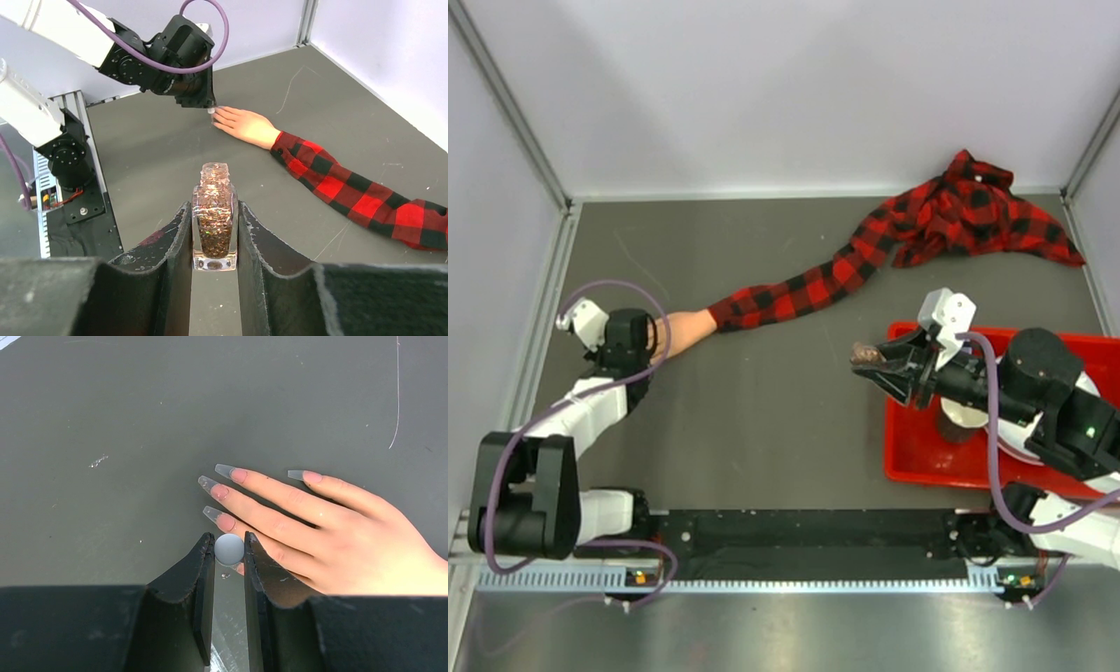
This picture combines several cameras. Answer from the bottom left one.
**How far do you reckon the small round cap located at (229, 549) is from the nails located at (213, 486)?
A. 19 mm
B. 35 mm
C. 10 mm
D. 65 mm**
D

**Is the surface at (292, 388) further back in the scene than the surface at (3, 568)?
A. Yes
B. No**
A

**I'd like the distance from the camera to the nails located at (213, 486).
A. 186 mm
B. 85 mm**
A

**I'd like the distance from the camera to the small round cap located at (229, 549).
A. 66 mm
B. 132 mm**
B

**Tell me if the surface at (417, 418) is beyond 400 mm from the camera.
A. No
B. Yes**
A

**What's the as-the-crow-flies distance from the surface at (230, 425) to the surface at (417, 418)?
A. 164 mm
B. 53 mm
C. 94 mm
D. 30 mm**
A

